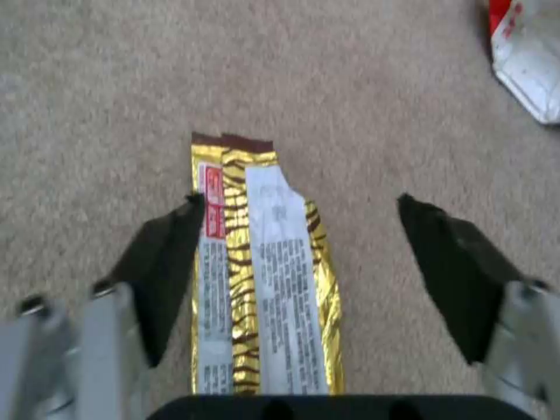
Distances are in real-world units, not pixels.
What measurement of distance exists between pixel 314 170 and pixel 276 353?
91mm

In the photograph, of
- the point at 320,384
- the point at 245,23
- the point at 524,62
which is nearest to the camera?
the point at 320,384

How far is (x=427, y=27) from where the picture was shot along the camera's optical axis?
10.98 inches

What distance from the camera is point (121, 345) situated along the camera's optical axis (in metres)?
0.062

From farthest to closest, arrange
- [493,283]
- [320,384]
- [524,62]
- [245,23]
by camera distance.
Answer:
1. [524,62]
2. [245,23]
3. [320,384]
4. [493,283]

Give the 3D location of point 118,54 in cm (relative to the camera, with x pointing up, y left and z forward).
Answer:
(7.3, 10.1, 17.6)

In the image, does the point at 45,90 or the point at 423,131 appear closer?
the point at 45,90

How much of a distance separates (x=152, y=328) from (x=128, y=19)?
0.571ft

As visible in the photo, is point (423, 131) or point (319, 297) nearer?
point (319, 297)

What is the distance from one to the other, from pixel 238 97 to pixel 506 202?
0.221 meters

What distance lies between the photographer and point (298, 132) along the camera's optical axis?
0.197 meters

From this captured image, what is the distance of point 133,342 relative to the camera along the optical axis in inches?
2.76

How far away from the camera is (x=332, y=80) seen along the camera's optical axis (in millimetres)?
221

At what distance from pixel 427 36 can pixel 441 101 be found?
0.196 feet

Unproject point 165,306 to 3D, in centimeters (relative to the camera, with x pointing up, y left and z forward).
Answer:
(-2.1, 3.4, 8.3)

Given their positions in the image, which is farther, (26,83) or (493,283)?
(26,83)

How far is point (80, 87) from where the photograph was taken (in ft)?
0.535

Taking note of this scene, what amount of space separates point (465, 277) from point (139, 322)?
0.311 ft

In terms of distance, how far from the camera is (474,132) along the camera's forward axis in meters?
0.248

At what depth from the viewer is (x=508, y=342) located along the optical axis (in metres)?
0.073

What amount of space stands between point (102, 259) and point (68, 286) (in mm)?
16

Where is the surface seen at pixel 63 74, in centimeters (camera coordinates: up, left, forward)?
(5.9, 12.5, 16.3)

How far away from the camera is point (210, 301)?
5.74 inches
